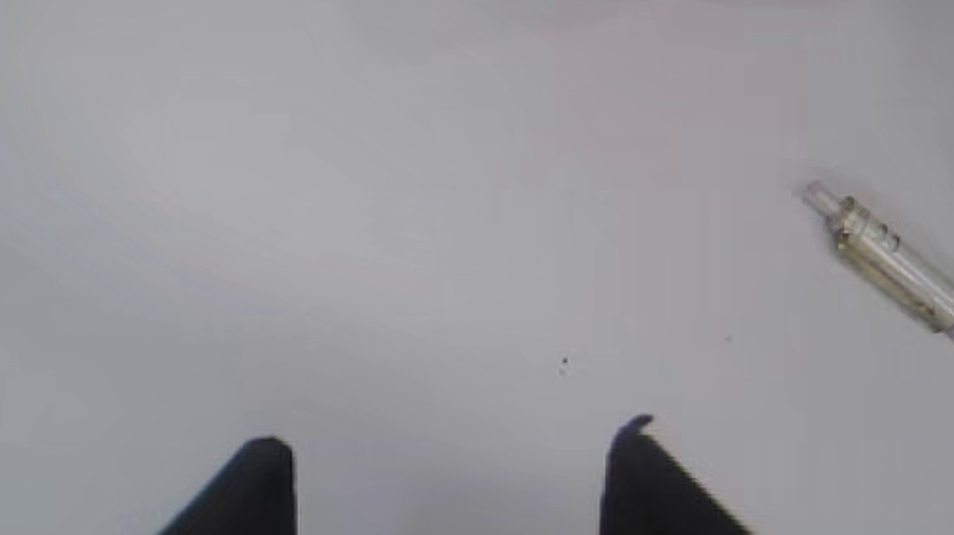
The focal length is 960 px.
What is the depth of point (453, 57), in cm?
28.8
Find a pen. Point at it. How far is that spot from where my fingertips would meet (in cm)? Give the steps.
Where the fingertips would meet: pixel (449, 506), depth: about 12.0 cm
Pen: pixel (864, 240), depth: about 28.8 cm
Ahead = object depth - fingertip depth = 28.8 - 12.0 = 16.8 cm
Right of the fingertips: about 12.6 cm
Down from the fingertips: about -3.5 cm
Distance = sqrt(ahead^2 + right^2 + down^2) = sqrt(16.8^2 + 12.6^2 + (-3.5)^2) = 21.3 cm
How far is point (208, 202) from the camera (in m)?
0.28
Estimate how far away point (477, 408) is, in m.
0.28
